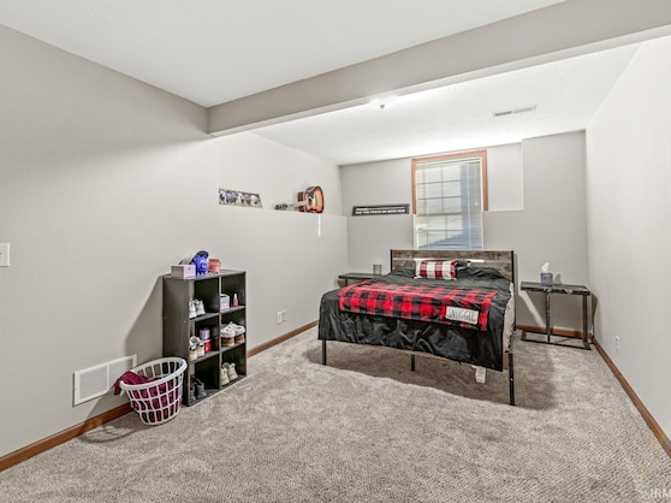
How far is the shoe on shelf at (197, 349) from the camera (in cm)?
275.4
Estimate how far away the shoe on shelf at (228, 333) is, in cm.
302.8
